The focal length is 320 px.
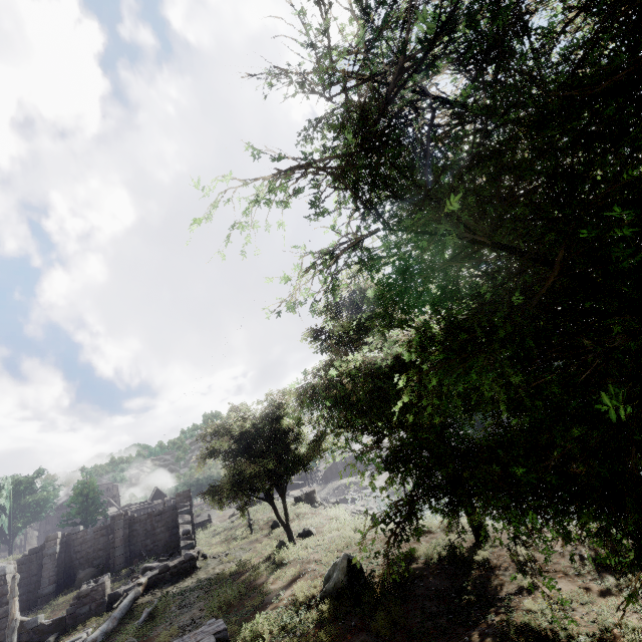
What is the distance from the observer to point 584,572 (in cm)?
878

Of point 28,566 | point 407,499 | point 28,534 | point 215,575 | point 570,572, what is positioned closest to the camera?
point 407,499

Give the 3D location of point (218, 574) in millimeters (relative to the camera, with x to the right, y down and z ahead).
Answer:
(-5816, 14326, 18156)

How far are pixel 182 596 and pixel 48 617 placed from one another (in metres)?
10.4

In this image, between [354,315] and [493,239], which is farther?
[354,315]

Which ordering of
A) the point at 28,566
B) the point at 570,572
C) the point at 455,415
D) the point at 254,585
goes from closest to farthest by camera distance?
the point at 455,415
the point at 570,572
the point at 254,585
the point at 28,566

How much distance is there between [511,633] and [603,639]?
5.43ft

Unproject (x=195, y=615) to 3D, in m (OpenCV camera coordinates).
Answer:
(-5.45, 12.74, 13.89)

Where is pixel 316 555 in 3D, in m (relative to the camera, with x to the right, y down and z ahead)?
(-0.22, 11.64, 15.95)

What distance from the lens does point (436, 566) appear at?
11.4 m

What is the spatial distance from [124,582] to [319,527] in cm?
1297

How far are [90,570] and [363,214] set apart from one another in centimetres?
3400

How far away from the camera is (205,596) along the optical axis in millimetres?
15281

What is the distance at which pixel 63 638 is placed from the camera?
51.4ft

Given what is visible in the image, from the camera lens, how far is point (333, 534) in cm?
1898

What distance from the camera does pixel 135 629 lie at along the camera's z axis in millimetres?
13789

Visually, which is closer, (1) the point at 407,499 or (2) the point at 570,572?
(1) the point at 407,499

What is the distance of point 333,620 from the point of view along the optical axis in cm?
988

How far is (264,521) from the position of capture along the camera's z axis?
28359 mm

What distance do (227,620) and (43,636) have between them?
1227 centimetres

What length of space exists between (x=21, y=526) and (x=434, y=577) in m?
65.0

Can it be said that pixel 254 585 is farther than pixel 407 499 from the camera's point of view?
Yes

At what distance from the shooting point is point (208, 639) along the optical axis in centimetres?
694
